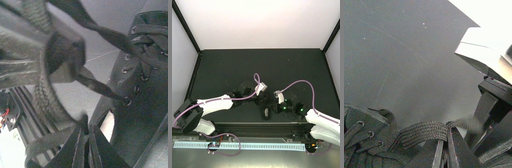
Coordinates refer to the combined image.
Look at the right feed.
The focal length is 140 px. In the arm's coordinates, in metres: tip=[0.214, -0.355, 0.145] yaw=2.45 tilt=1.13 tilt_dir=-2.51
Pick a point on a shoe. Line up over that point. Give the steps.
Shoe: pixel (356, 140)
Going straight down, the gripper lands at: (445, 132)
Error right in the picture ≈ -0.058 m
Error up in the picture ≈ 0.006 m, after correcting for the viewing angle (in raw pixels, the point is below the landing spot)
Picture right, in the arm's axes = (cos(yaw), sin(yaw)) = (cos(2.45), sin(2.45)) = (-0.770, 0.638)
Picture up, in the arm's axes = (-sin(yaw), cos(yaw)) = (-0.638, -0.770)
Move = error right × picture right + error up × picture up = -0.058 × (-0.770, 0.638) + 0.006 × (-0.638, -0.770) = (0.041, -0.042) m
Goal = tip + move = (0.214, -0.355) + (0.041, -0.042) = (0.255, -0.397) m
Distance to move = √(0.041² + (-0.042)²) = 0.059 m
Lined up before moving (within 0.02 m)? 0.059 ≥ 0.02, so no
